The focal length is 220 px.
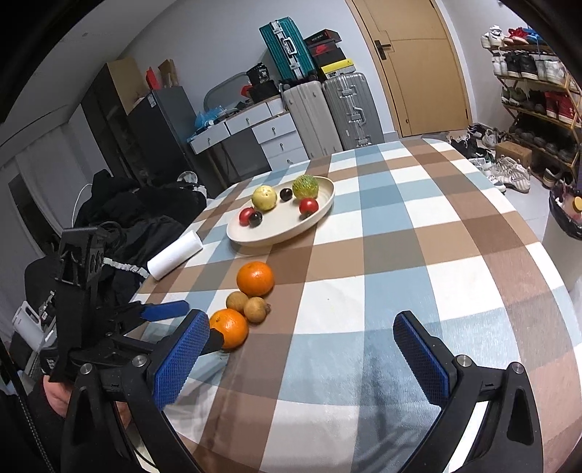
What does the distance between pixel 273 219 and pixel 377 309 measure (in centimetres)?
27.3

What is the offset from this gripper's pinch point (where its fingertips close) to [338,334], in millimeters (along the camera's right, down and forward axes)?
(32, 40, 64)

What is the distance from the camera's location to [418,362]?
7.9cm

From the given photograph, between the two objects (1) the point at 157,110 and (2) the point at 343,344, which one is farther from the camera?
(1) the point at 157,110

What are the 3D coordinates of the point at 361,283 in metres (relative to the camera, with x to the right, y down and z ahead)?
(0.063, 0.034, 0.228)

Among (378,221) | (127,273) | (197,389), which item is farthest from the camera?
(127,273)

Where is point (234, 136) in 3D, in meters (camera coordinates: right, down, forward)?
(-0.751, -1.284, 2.186)

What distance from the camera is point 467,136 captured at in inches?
54.17

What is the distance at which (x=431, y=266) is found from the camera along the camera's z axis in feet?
0.677

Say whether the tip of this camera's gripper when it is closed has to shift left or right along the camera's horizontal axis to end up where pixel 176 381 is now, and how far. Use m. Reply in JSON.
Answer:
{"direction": "left", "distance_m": 0.051}

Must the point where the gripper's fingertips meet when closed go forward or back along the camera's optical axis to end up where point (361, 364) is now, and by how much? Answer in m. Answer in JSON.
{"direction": "forward", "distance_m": 0.033}

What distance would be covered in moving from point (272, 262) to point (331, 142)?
1.852 metres

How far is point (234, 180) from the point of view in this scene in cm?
249.0

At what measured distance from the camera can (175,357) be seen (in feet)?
0.236

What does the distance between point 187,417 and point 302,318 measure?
168mm

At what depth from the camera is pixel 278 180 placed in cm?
60.3

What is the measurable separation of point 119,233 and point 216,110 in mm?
1903

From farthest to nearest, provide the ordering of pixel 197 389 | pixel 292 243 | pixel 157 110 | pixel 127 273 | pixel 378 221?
1. pixel 157 110
2. pixel 127 273
3. pixel 292 243
4. pixel 378 221
5. pixel 197 389

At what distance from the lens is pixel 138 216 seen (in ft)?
2.325

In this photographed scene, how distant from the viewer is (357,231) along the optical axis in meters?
0.300

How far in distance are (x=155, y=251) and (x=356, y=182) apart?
70.6cm

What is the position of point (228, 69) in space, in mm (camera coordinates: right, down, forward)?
(-820, -2055, 1794)

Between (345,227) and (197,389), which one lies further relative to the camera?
(345,227)

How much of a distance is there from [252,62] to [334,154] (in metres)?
2.192

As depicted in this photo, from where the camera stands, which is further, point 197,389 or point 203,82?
point 203,82

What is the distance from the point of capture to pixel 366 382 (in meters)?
0.149

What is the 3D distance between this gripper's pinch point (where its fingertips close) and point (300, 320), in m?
0.098
